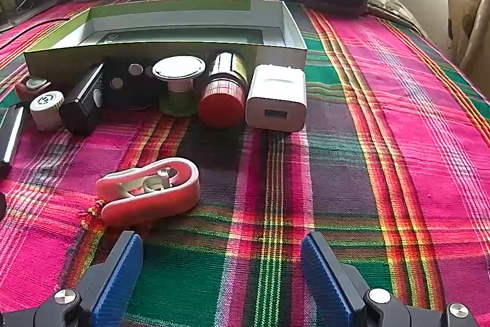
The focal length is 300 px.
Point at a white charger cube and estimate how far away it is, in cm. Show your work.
Location: (275, 106)
Edges: (248, 94), (306, 102)
Apparent size = sqrt((306 - 248)**2 + (102 - 94)**2) = 59 px
Actual size ~ 3.1 cm
Distance = focal length * actual size / apparent size = 300 * 3.1 / 59 = 15.8 cm
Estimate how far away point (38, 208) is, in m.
0.14
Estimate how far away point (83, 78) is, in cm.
19.0
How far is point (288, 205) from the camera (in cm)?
14.2
